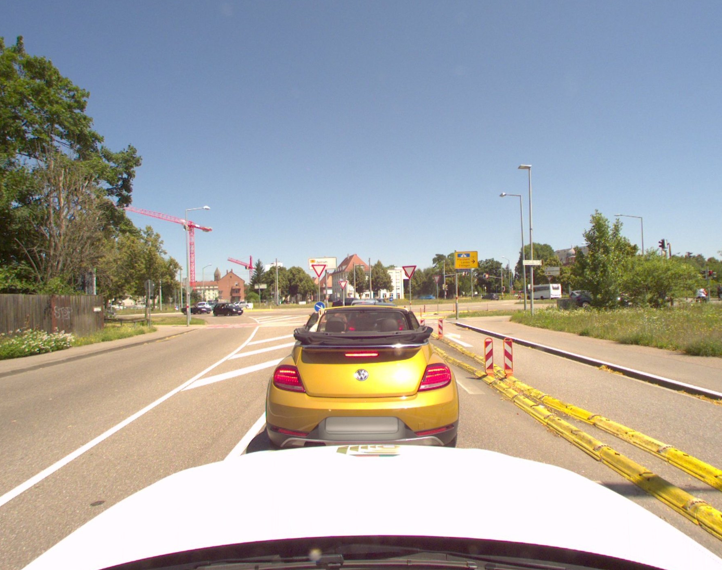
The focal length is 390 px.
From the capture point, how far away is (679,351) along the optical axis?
8991mm

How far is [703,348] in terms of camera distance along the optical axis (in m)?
8.33

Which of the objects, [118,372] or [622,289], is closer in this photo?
[118,372]

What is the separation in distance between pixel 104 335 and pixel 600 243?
26.6m

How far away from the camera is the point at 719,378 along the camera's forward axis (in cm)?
635

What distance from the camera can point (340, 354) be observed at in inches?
141

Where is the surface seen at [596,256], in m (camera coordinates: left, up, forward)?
(-14.38, 1.68, 23.97)

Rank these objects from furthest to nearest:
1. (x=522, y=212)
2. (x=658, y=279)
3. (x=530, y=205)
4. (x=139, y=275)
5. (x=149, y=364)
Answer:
(x=139, y=275) > (x=522, y=212) > (x=658, y=279) > (x=530, y=205) > (x=149, y=364)

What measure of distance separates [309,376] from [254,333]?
16.4 metres

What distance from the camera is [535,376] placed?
293 inches

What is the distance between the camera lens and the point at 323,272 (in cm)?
2124

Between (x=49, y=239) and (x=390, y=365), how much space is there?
1889 centimetres

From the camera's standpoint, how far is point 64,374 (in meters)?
9.52

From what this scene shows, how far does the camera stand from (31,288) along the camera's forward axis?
51.9 ft

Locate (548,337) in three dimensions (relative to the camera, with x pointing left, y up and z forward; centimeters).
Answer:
(-613, -170, 1283)

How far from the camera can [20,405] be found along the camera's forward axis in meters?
6.43

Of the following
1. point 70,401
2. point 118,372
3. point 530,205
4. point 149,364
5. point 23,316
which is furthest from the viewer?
point 530,205

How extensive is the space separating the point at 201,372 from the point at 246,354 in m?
2.87

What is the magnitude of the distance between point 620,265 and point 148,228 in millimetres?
38423

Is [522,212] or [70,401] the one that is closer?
[70,401]

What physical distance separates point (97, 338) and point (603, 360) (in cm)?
1865

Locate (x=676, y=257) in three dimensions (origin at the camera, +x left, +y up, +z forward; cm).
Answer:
(-1870, 156, 2328)

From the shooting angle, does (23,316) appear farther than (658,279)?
No
